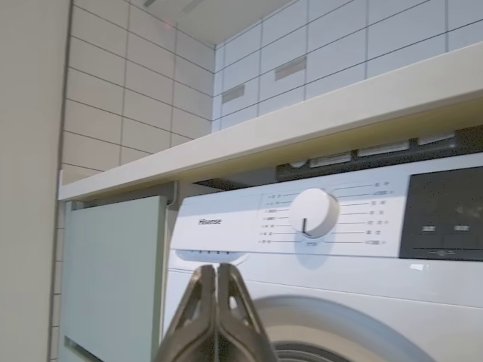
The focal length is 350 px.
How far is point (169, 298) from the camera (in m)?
0.620
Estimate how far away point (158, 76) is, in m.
1.162
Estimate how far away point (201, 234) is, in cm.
57.9
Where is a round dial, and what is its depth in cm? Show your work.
Location: (312, 213)
Endpoints: (301, 232), (328, 192)
Size in the image = sqrt((328 - 301)^2 + (232 - 192)^2) = 48 px
True size ≈ 5.4 cm
Depth = focal length * true size / size in the image = 350 * 5.4 / 48 = 39.4 cm
